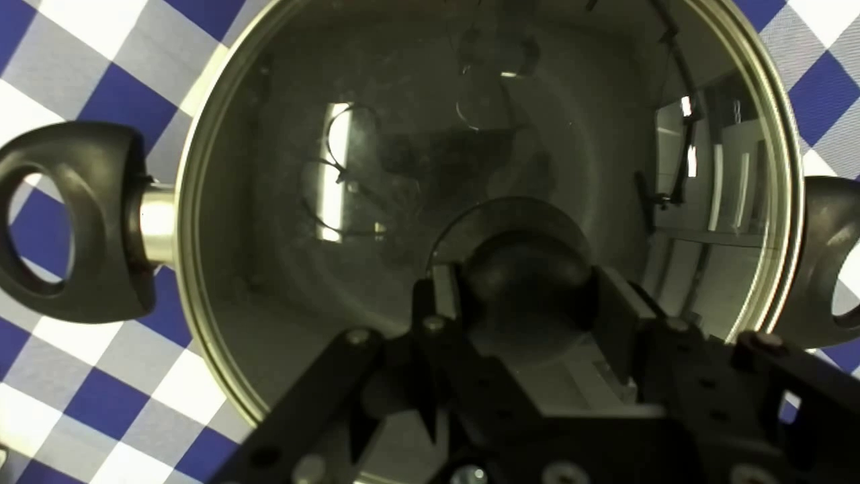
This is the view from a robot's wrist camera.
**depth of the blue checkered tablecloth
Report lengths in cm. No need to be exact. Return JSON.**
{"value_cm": 33}

